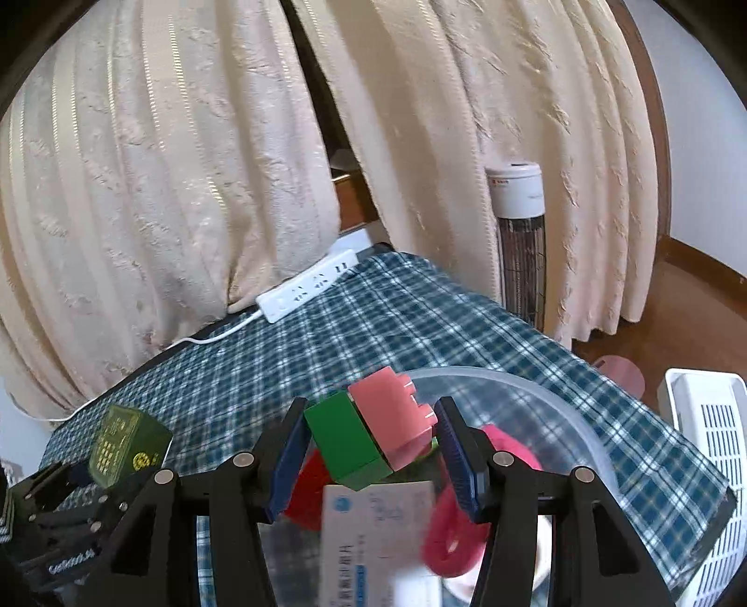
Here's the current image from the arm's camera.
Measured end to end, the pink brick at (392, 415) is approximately 0.036 metres.
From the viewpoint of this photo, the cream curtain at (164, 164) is 0.309 metres away.
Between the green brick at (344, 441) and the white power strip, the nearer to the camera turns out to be the green brick.
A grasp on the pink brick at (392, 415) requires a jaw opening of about 0.020 metres.
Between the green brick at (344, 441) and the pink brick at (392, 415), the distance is 0.020 metres.
